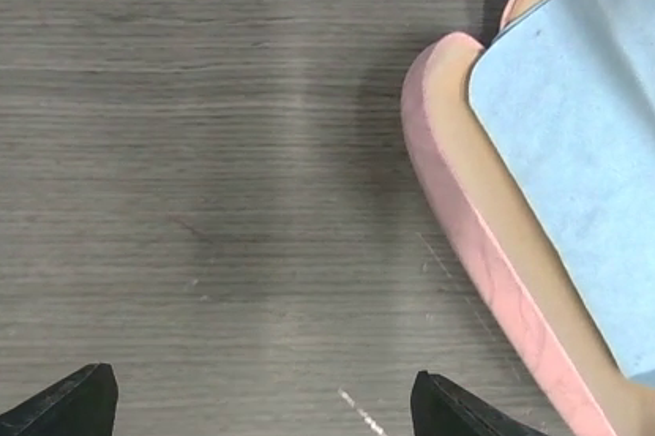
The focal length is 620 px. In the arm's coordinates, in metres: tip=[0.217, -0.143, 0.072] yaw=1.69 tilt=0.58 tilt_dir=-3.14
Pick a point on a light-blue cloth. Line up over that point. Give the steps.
Light-blue cloth: pixel (619, 101)
Going straight down, the gripper lands at: (247, 304)
Offset right in the image ~ 0.109 m
Offset up in the image ~ 0.067 m
Image right, in the arm's axes = (cos(yaw), sin(yaw)) = (cos(1.69), sin(1.69)) = (-0.119, 0.993)
Image up, in the arm's axes = (-sin(yaw), cos(yaw)) = (-0.993, -0.119)
Move = offset right * image right + offset up * image up = 0.109 * (-0.119, 0.993) + 0.067 * (-0.993, -0.119) = (-0.080, 0.100) m
Target = tip + move = (0.217, -0.143) + (-0.080, 0.100) = (0.137, -0.043) m
Length of the move = sqrt((-0.080)**2 + 0.100**2) = 0.128 m
Lined up before moving (within 0.02 m)? 0.128 >= 0.02, so no
